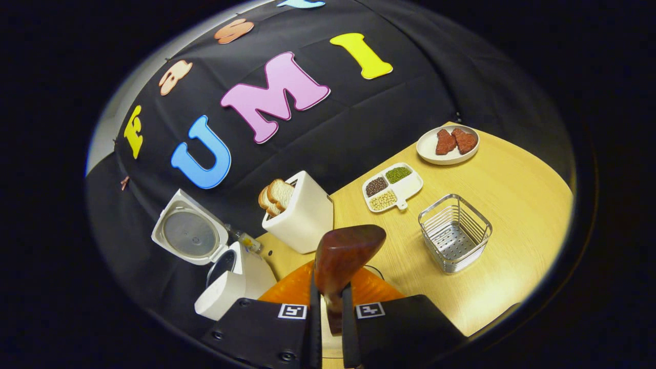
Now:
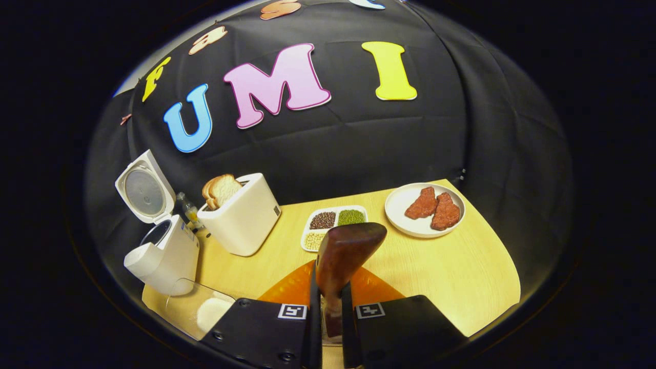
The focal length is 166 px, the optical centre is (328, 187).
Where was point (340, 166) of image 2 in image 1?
[362, 143]
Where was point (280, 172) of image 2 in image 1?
[313, 168]
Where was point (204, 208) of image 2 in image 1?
[266, 218]
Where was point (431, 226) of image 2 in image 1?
[461, 153]
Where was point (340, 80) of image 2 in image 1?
[328, 74]
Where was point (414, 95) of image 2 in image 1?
[391, 68]
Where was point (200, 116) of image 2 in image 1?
[212, 147]
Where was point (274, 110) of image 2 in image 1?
[287, 116]
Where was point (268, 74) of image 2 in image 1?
[265, 87]
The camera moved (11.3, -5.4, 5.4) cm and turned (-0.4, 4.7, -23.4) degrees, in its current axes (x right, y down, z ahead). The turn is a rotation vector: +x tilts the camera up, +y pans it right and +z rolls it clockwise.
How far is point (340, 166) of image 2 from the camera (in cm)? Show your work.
Match in image 1: (362, 143)
Lens distortion: too large to triangulate
Depth ≈ 58.7 cm
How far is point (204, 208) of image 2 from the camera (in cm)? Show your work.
Match in image 1: (266, 218)
Lens distortion: too large to triangulate
Depth ≈ 33.7 cm
